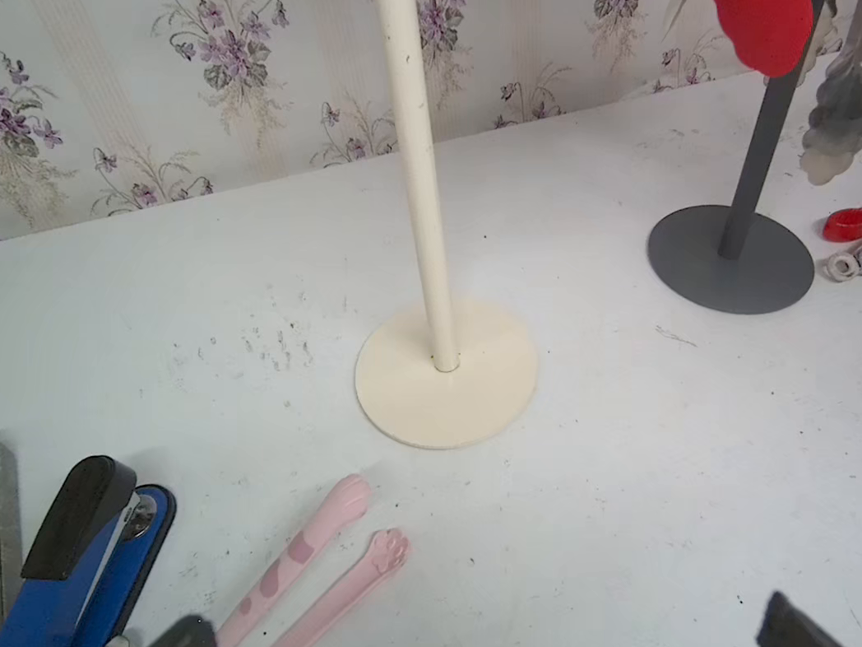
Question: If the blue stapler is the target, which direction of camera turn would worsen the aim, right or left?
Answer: Right

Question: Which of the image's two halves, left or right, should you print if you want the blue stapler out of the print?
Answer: Right

